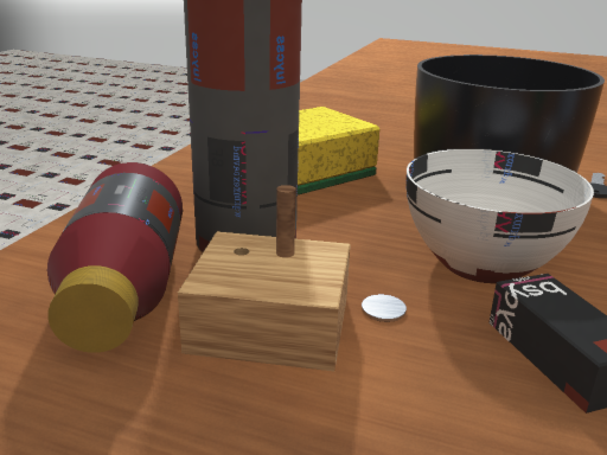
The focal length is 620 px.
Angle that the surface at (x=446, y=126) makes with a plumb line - 4°
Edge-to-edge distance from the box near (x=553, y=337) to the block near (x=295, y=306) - 6.3 centimetres
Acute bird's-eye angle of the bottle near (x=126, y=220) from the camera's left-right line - 85°
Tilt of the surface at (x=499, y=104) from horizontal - 89°
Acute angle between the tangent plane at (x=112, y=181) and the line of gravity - 78°
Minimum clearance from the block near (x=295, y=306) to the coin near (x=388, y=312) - 0.7 centimetres
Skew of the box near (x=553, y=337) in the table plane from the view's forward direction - 20°
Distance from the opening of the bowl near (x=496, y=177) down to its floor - 4.4 centimetres
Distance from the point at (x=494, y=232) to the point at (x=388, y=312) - 5.8 centimetres
